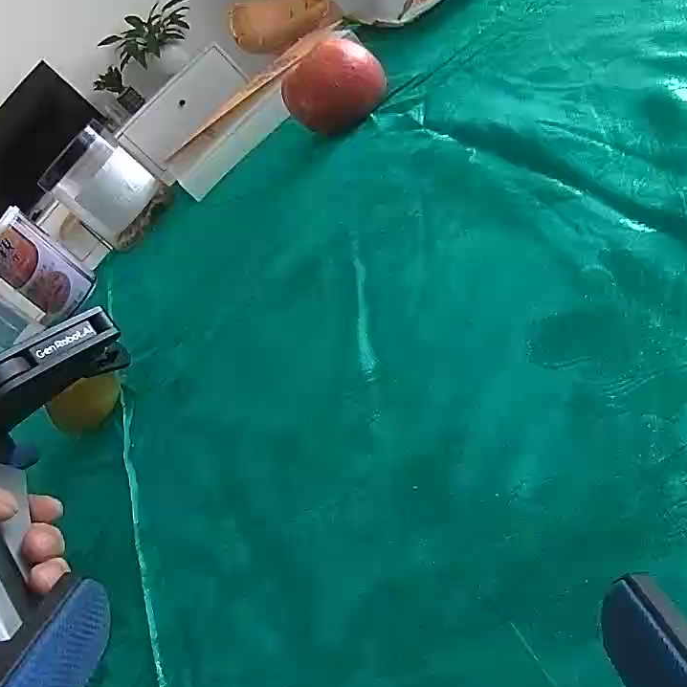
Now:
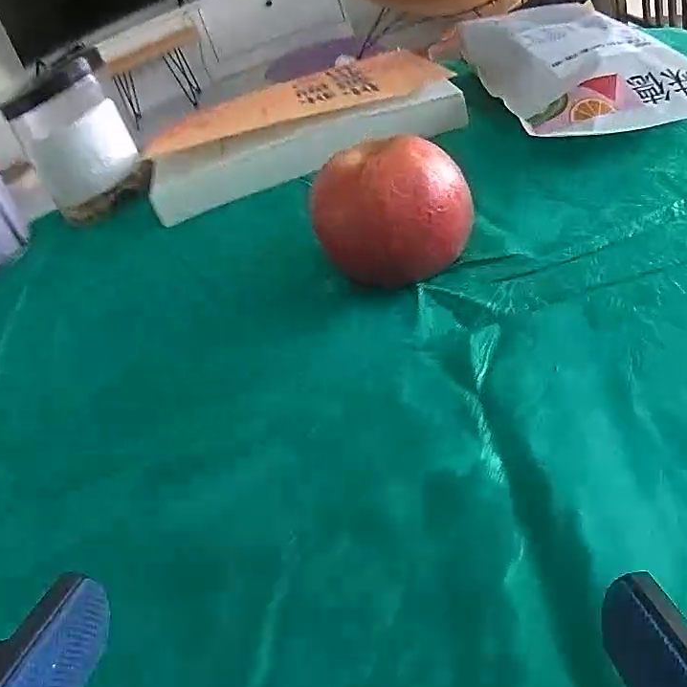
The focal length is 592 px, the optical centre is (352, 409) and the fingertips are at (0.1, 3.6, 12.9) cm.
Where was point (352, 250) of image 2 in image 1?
[321, 114]
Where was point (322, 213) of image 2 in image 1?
[294, 105]
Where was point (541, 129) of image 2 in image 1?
[404, 18]
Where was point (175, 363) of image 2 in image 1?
[241, 231]
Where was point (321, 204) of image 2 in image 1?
[291, 101]
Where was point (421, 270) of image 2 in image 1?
[366, 106]
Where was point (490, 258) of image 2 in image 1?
[404, 84]
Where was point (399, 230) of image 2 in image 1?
[340, 85]
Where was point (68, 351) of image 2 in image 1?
[164, 282]
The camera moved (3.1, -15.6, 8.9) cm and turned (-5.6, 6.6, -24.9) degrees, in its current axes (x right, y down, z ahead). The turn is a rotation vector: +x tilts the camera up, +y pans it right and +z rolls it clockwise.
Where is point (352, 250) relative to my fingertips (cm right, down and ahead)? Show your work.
In image 1: (321, 114)
Lens distortion: too large to triangulate
Depth by eye ≈ 23.2 cm
Right of the camera ≈ 0.0 cm
Down from the camera ≈ -6.4 cm
From the fingertips = (right, down, depth) - fingertips = (0.0, -6.4, 23.2) - (0.1, 3.6, 12.9) = (-0.1, -10.0, 10.3) cm
Would the fingertips close on that exact spot? no
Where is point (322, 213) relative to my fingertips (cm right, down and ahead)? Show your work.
In image 1: (294, 105)
Lens distortion: too large to triangulate
Depth by eye ≈ 23.4 cm
Right of the camera ≈ -1.2 cm
Down from the camera ≈ -8.1 cm
From the fingertips = (right, down, depth) - fingertips = (-1.2, -8.1, 23.4) - (0.1, 3.6, 12.9) = (-1.3, -11.7, 10.5) cm
Would the fingertips close on that exact spot? no
